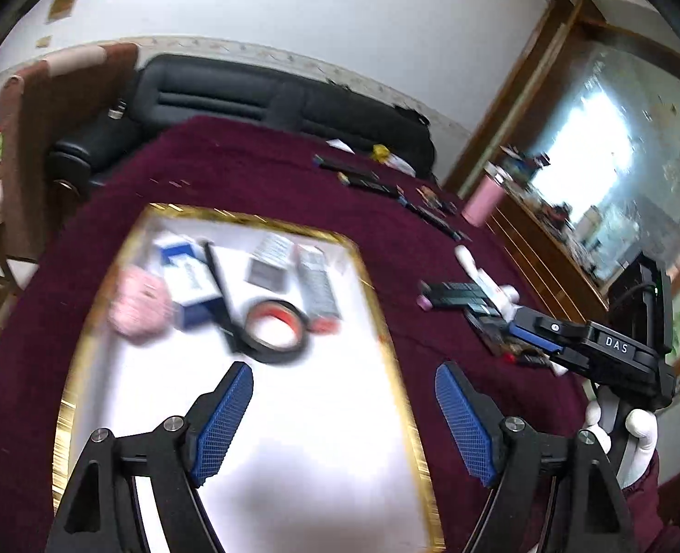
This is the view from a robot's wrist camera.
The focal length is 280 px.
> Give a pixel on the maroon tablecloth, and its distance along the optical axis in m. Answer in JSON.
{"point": [258, 175], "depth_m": 0.435}
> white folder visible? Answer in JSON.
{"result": false}
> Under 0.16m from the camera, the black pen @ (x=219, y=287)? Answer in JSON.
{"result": false}
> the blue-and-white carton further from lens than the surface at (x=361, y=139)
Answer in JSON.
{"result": false}
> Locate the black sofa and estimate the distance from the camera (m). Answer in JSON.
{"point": [258, 101], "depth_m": 1.192}
